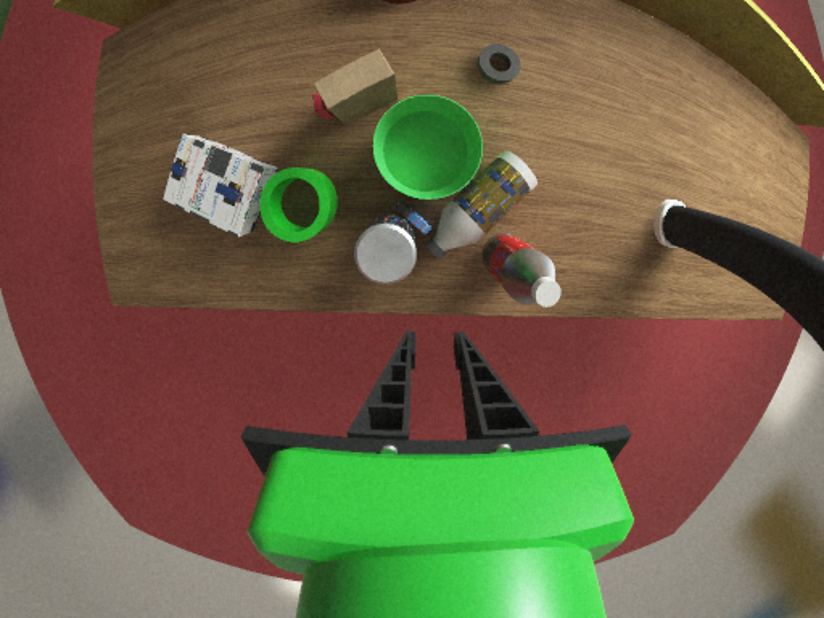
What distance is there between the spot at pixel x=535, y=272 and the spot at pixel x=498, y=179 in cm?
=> 13.7
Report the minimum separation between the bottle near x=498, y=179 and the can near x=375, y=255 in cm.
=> 1.4
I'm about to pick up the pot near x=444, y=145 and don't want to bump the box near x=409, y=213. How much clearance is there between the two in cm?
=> 1.5
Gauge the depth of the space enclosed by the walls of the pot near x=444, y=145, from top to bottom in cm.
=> 6.5
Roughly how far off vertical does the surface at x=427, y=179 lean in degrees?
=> 90
